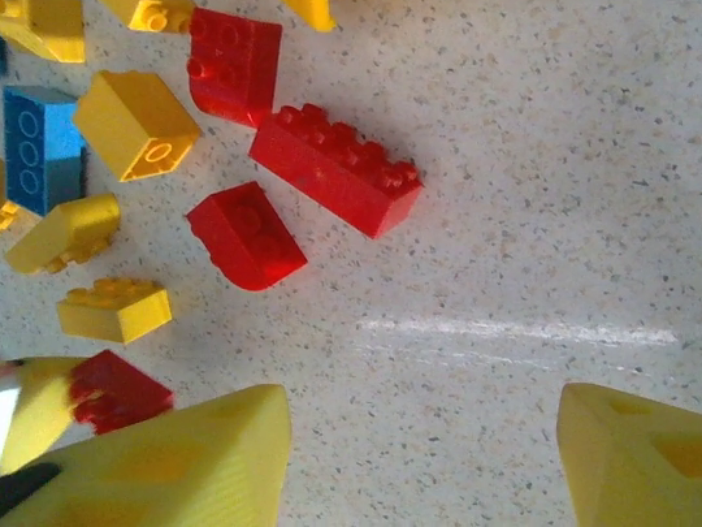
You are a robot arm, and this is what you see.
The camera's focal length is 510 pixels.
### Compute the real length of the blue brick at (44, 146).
65 millimeters

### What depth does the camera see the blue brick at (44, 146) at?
258 millimeters

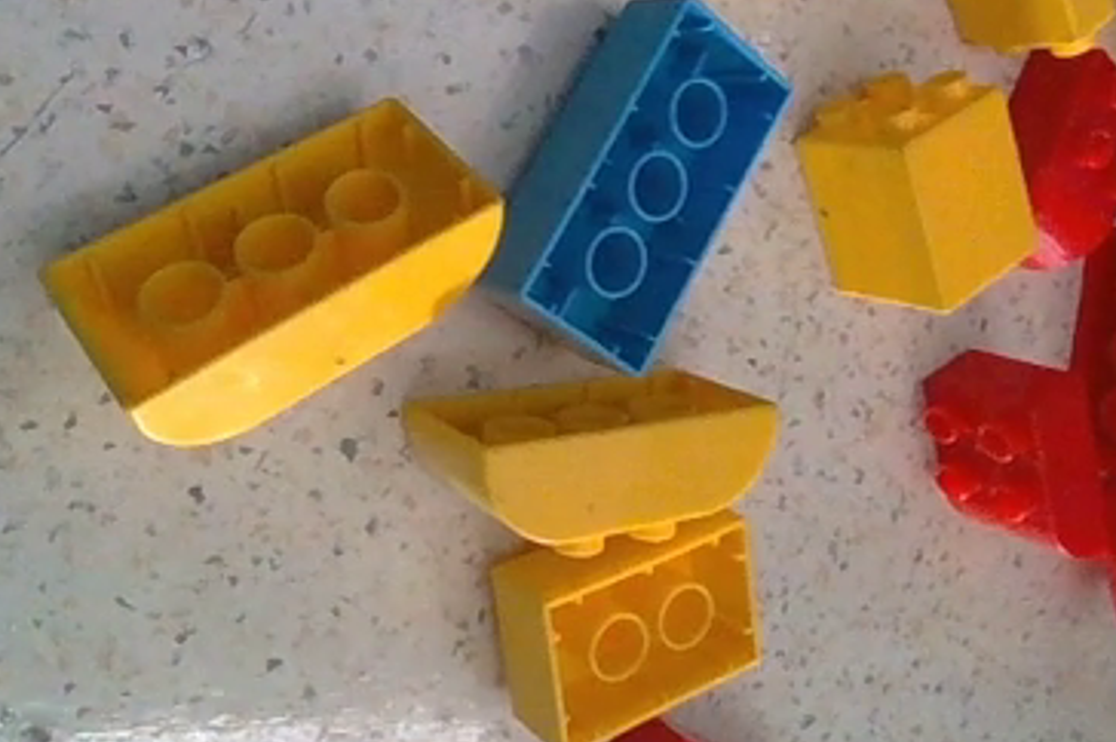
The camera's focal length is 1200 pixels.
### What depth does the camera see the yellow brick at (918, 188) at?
239 millimeters

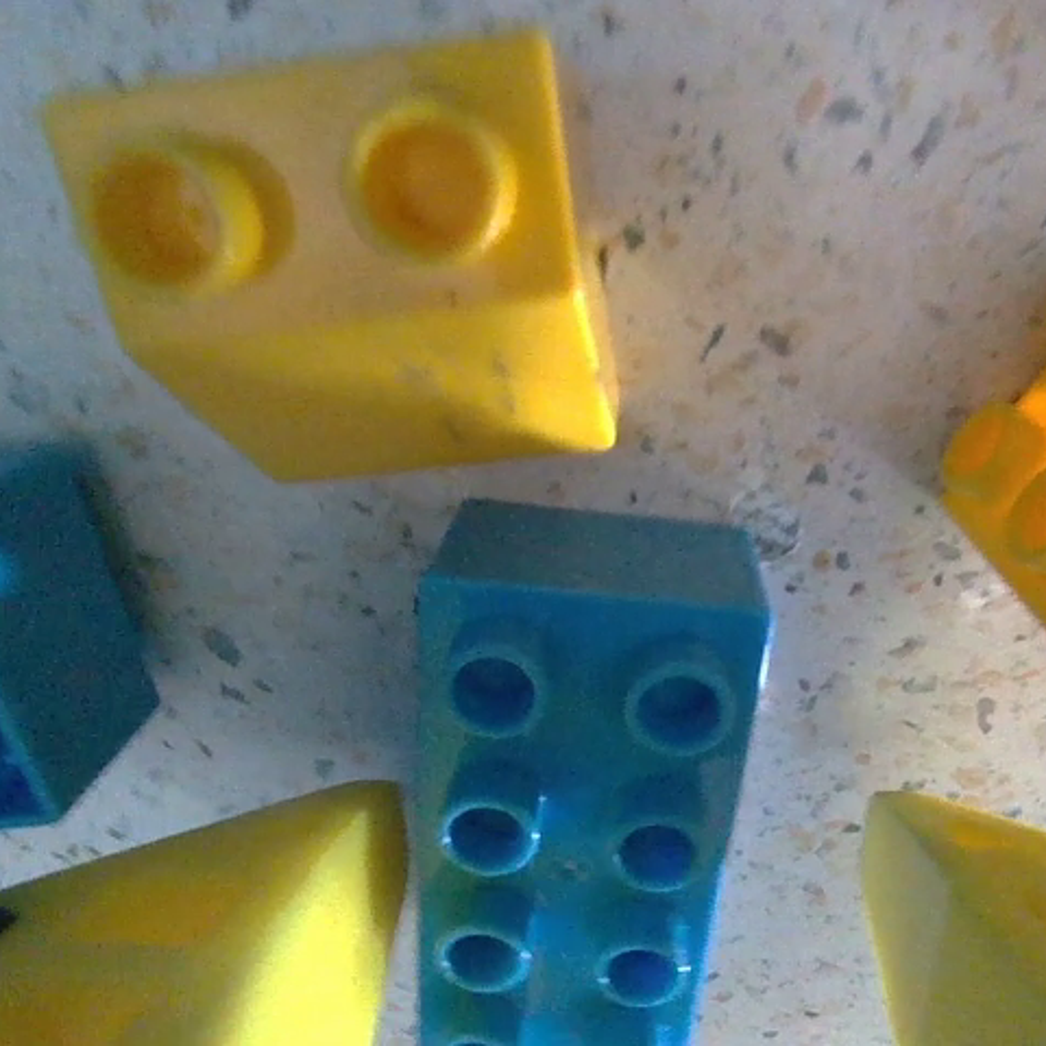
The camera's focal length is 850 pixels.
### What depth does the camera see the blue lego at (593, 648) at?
72 millimeters

